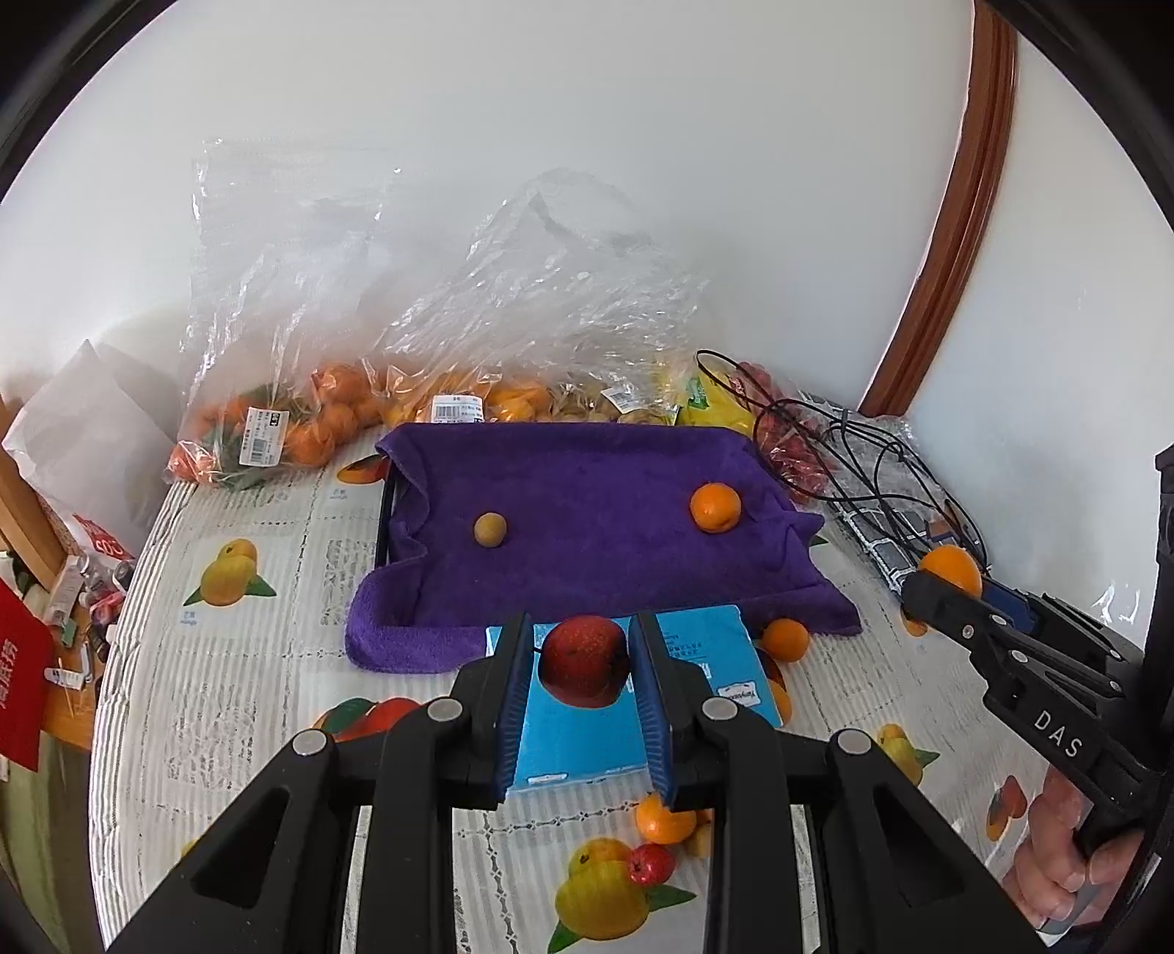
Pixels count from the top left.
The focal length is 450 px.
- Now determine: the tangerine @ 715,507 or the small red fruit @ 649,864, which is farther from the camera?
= tangerine
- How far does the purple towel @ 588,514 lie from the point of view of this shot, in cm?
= 37.7
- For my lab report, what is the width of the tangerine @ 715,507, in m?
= 0.044
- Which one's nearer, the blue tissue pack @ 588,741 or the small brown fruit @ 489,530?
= blue tissue pack
